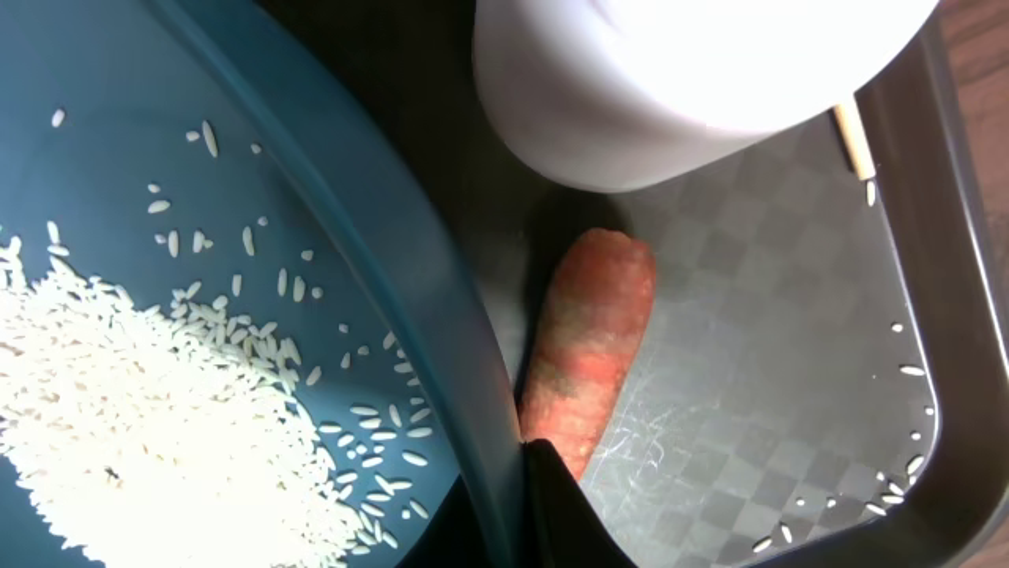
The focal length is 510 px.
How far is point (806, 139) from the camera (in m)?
0.139
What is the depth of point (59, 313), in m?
0.112
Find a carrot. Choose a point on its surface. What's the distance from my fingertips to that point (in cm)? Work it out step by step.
Where the fingertips would meet: pixel (502, 466), depth: about 9.5 cm
Carrot: pixel (601, 294), depth: about 12.9 cm
Forward = object depth - fingertip depth = 12.9 - 9.5 = 3.4 cm
Right of the fingertips: about 2.4 cm
Down from the fingertips: about -3.1 cm
Distance = sqrt(forward^2 + right^2 + down^2) = sqrt(3.4^2 + 2.4^2 + (-3.1)^2) = 5.2 cm
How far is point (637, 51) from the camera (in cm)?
6.2
